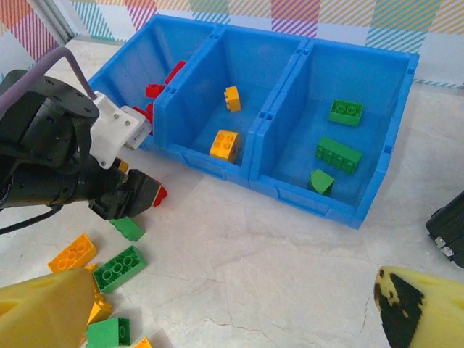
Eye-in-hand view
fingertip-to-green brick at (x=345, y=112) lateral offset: 19.0 centimetres right
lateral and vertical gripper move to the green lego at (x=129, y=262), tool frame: 14.2 centimetres left, 21.4 centimetres down
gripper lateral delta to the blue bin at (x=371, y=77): 21.3 centimetres right
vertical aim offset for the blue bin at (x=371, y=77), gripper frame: 1.5 centimetres up
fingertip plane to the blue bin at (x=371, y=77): 38.1 centimetres
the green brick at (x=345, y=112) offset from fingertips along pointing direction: 40.1 centimetres
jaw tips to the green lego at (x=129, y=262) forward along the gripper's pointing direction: 23.4 centimetres
